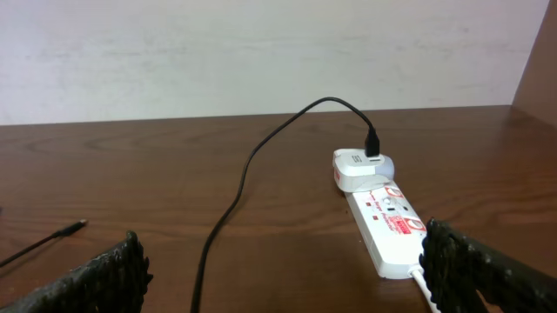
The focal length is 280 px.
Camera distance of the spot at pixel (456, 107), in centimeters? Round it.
63
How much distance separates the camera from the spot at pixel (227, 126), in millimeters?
574
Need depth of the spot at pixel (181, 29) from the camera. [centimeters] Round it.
53
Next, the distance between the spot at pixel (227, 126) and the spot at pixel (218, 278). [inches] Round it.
14
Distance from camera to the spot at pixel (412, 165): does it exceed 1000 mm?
No
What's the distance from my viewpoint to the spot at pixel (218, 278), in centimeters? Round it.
28
